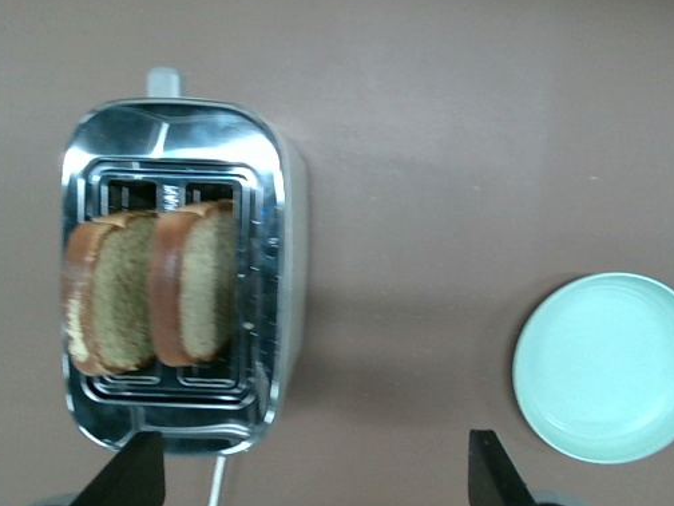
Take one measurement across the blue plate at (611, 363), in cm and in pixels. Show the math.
Physical size: about 19.8 cm
Opposite edges: (611, 273), (611, 462)
Size in the image = 462 - 273 = 189 px
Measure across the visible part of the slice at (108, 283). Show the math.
Physical size: about 10.2 cm
Opposite edges: (107, 374), (110, 215)
Size in the image = sqrt((110 - 107)^2 + (374 - 215)^2) = 159 px
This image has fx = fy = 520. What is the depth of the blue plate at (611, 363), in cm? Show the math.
Depth = focal length * physical size / size in the image = 520 * 19.8 / 189 = 54.5 cm
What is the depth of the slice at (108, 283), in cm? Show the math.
Depth = focal length * physical size / size in the image = 520 * 10.2 / 159 = 33.4 cm
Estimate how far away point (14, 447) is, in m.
0.549
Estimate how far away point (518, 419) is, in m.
0.549
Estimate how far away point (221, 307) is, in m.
0.363
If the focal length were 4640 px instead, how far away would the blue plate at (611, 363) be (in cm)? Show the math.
Depth = focal length * physical size / size in the image = 4640 * 19.8 / 189 = 486.1 cm
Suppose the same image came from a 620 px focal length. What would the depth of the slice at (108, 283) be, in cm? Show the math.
Depth = focal length * physical size / size in the image = 620 * 10.2 / 159 = 39.8 cm
